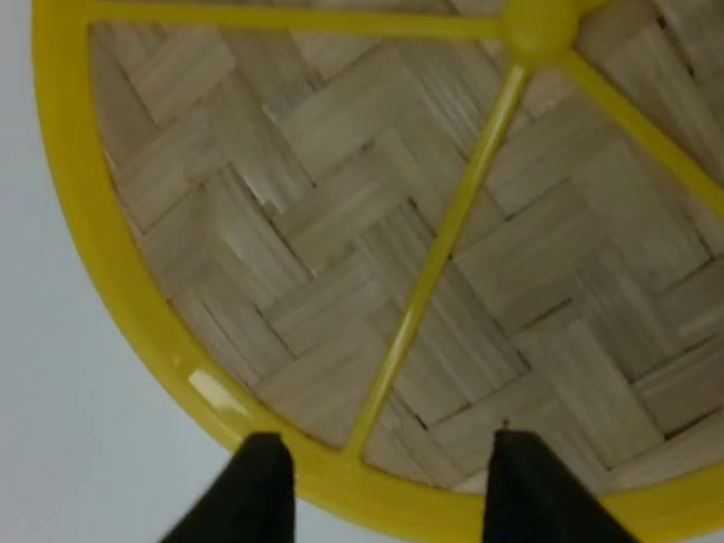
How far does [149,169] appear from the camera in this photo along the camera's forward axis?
0.691ft

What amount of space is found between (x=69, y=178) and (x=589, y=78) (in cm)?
11.6

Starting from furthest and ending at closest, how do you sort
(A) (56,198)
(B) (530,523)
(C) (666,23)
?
(A) (56,198), (C) (666,23), (B) (530,523)

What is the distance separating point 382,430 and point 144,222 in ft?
0.232

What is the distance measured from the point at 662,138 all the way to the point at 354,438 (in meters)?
0.091

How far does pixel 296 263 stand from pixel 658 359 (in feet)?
0.257

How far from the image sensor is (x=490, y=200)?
190 millimetres

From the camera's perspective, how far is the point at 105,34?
21.0cm

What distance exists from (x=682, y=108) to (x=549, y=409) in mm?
67

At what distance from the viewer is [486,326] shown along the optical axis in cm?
19.8

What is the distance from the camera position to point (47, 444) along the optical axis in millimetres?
235

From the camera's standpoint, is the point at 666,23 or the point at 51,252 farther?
the point at 51,252

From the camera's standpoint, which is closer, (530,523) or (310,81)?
(530,523)

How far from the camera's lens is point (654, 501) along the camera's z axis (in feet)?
0.675

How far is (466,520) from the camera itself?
21.3cm

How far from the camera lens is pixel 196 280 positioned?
8.35 inches

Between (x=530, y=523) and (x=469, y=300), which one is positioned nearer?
(x=530, y=523)

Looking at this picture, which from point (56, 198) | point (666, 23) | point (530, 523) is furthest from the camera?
point (56, 198)

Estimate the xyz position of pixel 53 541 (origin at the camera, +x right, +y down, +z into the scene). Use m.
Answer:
(-0.077, 0.067, 0.239)

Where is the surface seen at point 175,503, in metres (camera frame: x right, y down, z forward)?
(-0.046, 0.057, 0.233)

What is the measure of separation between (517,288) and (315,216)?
0.045m

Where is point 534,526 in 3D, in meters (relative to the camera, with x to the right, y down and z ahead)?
(0.016, 0.024, 0.091)

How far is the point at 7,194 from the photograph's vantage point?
228 millimetres
